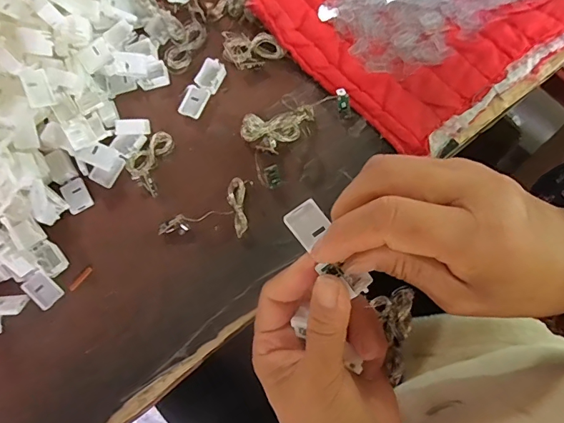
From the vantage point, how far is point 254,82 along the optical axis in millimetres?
393

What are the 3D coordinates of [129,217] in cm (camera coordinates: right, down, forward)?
(-12.5, 0.5, 36.4)

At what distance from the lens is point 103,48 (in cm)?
38.2

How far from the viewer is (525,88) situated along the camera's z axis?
37.1cm

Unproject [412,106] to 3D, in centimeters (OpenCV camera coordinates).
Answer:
(11.0, -8.8, 36.8)

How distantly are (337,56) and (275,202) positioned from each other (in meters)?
0.14

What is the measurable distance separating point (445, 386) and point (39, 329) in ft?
1.01

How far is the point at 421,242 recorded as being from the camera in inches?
6.97

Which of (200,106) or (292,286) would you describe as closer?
(292,286)

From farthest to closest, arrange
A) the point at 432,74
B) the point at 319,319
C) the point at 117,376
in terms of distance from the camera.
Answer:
the point at 432,74 > the point at 117,376 > the point at 319,319

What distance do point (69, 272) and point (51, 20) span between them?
7.66 inches

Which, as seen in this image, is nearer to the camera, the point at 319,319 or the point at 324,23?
the point at 319,319

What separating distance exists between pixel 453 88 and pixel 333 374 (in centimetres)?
27.1

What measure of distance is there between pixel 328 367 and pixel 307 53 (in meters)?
0.27

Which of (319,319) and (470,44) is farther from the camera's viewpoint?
(470,44)

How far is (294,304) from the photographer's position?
0.25m

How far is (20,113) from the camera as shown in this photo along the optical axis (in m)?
0.33

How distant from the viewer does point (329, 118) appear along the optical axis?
380mm

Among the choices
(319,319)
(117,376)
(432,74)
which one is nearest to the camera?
(319,319)

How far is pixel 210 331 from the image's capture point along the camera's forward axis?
0.33m

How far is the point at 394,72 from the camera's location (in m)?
0.38

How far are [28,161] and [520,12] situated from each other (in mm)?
427

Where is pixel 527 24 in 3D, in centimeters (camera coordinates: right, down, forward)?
(21.4, -16.3, 38.1)
